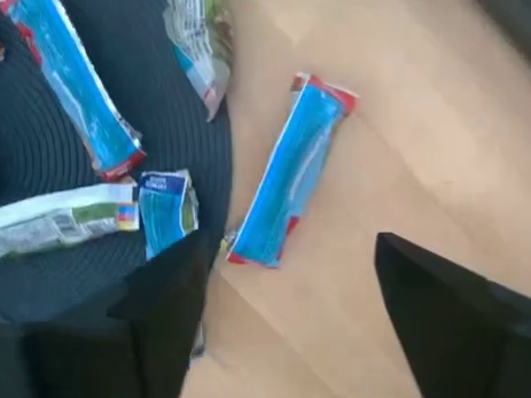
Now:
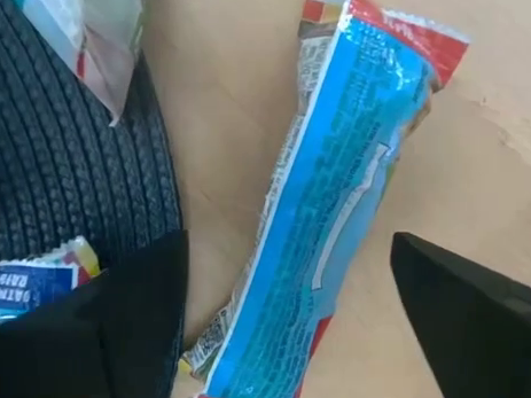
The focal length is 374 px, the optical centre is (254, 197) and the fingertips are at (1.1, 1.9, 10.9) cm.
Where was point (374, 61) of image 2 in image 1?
[317, 100]
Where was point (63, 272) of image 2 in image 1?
[181, 179]
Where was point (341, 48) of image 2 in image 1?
[304, 94]
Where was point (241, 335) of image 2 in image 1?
[254, 214]
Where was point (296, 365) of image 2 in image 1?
[278, 236]
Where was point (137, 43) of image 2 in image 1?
[228, 88]
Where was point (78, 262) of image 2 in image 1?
[186, 177]
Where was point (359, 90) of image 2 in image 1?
[310, 111]
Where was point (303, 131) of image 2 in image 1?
[287, 124]
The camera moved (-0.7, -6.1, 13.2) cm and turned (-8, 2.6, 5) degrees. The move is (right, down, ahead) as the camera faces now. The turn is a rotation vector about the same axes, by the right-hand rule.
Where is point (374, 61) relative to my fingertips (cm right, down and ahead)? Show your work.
Same point in image 1: (317, 100)
Lens distortion: small
With the camera's turn undone = (317, 100) rotated by (8, -2.6, -5) degrees = (291, 38)
Disparity in x = 291 - 374 = -83 px
Pixels from centre = 291 - 254 = 37 px
Depth = (focal length * move right - pixels from centre * move ahead) / disparity = (374 * (-0.7) - 37 * 13.2) / (-83) = (-261.8 - 488.4) / (-83) = -750.2 / (-83) = 9.0 cm
Right of the camera = (x - centre x) * depth / focal length = (374 - 254) * 9.0 / 374 = 2.9 cm
Down from the camera = (y - centre y) * depth / focal length = (61 - 197) * 9.0 / 374 = -3.3 cm
From the fingertips = (right, down, depth) - fingertips = (2.9, -3.3, 9.0) - (1.1, 1.9, 10.9) = (1.8, -5.2, -1.9) cm
Between the fingers? no
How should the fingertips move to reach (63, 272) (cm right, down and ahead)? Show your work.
Same point in image 1: (181, 179)
Lens distortion: small
With the camera's turn undone = (181, 179) rotated by (8, -2.6, -5) degrees = (158, 133)
Disparity in y = 133 - 272 = -139 px
Pixels from centre = 133 - 197 = -64 px
Depth = (focal length * move down - pixels from centre * move ahead) / disparity = (374 * (-6.1) - (-64) * 13.2) / (-139) = (-2281.4 - (-844.8)) / (-139) = -1436.6 / (-139) = 10.3 cm
Right of the camera = (x - centre x) * depth / focal length = (63 - 254) * 10.3 / 374 = -5.3 cm
Down from the camera = (y - centre y) * depth / focal length = (272 - 197) * 10.3 / 374 = 2.1 cm
From the fingertips = (right, down, depth) - fingertips = (-5.3, 2.1, 10.3) - (1.1, 1.9, 10.9) = (-6.4, 0.2, -0.6) cm
Between the fingers? no
